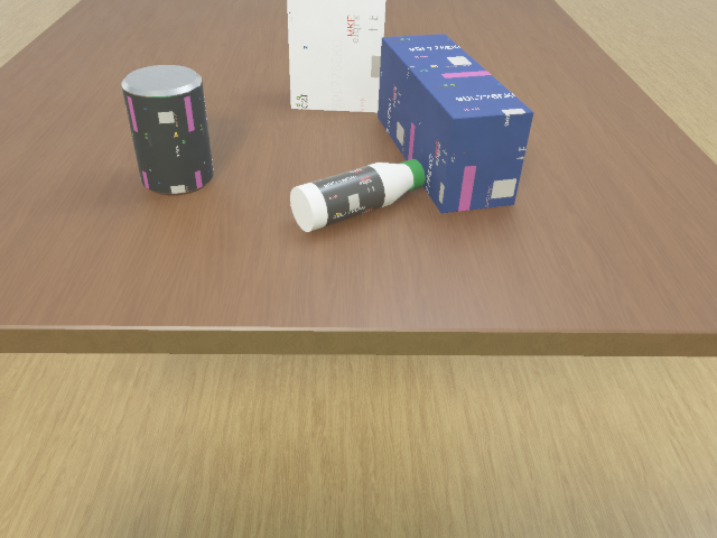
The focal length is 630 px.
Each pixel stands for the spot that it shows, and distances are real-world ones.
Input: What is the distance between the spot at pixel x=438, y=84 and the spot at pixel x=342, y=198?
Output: 159 millimetres
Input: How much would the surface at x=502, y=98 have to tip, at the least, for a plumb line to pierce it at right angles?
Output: 0°
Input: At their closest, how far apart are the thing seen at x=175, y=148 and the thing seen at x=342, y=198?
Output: 106 millimetres
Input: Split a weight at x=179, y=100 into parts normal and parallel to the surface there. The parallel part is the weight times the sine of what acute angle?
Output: 89°
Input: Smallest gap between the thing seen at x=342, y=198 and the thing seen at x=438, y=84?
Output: 8 millimetres
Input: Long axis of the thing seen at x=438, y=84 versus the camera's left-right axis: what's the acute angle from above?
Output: 76°
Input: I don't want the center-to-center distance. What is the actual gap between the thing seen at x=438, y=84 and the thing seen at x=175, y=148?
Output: 212 millimetres
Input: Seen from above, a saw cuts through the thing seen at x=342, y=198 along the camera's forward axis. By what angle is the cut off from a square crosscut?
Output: 34°
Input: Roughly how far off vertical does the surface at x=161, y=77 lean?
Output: 90°
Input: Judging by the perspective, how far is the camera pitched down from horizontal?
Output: 38°
